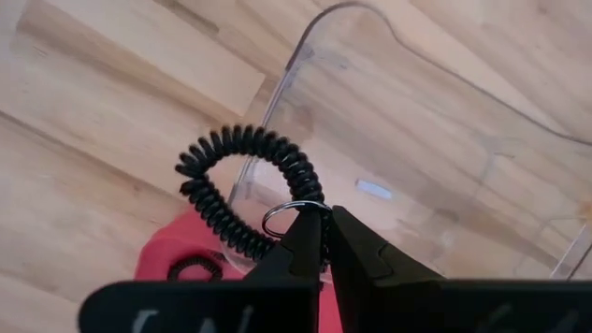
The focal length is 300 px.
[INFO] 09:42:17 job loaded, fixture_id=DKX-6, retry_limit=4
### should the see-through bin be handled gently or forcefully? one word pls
Gently

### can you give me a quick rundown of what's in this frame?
A black gripper is at the bottom of the frame, with a black coiled cord on a metal ring at its fingertips. Behind it are a clear plastic container and something red, on a light wooden surface.

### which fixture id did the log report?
The log reported fixture id DKX-6.

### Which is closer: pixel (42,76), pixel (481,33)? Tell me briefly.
Should be pixel (42,76).

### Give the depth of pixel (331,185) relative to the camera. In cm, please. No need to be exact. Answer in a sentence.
I'd estimate 29 cm.

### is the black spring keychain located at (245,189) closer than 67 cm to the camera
Yes

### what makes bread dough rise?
Gas produced by yeast

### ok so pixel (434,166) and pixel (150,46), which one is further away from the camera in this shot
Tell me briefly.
pixel (434,166)

